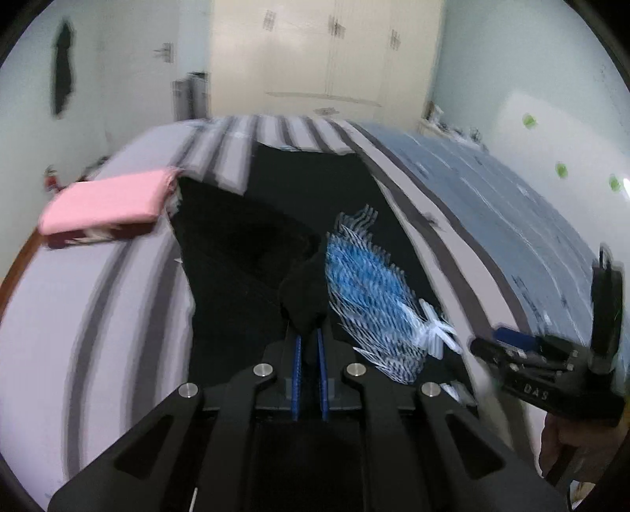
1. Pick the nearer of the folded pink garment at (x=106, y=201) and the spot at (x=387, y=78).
folded pink garment at (x=106, y=201)
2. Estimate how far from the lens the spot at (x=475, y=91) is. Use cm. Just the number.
117
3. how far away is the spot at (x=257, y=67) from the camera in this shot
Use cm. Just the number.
111
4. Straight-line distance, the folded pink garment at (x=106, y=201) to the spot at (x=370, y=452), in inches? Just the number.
18
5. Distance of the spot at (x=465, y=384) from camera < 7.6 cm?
No.
